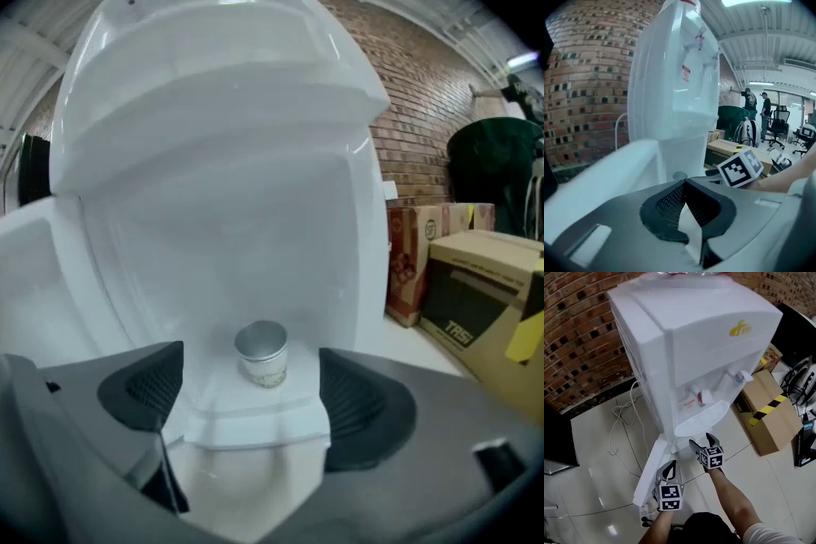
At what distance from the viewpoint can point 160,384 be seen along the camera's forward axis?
0.051 m

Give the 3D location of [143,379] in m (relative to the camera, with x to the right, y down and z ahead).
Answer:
(-0.045, 0.040, 0.040)

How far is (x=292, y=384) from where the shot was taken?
0.936 ft

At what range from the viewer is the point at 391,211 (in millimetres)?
347

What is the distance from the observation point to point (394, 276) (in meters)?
0.381

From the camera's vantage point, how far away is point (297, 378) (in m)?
0.292

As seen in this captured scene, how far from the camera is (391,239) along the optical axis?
1.188ft

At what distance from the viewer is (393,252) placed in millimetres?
366

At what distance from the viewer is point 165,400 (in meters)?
0.051

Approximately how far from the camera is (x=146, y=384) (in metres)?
0.041
